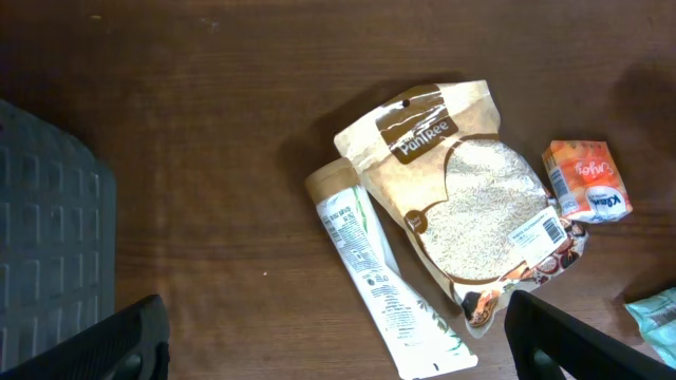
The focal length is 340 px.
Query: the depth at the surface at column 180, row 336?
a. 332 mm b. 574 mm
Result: a.
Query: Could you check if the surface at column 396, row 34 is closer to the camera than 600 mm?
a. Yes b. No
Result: a.
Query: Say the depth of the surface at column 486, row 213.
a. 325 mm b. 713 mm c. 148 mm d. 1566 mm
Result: a.
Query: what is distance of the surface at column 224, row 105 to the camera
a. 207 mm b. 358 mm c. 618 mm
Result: b.
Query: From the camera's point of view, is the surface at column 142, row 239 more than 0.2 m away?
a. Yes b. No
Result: a.
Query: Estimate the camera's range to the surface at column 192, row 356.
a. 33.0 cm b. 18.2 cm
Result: a.
